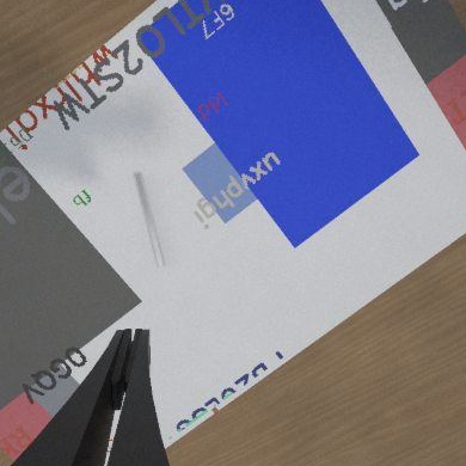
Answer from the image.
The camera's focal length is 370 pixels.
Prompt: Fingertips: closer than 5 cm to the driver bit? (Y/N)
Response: N

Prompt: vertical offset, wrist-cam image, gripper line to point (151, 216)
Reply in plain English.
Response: 1.3 cm up.

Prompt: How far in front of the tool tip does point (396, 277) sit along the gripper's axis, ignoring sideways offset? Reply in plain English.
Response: Around 11.5 cm forward.

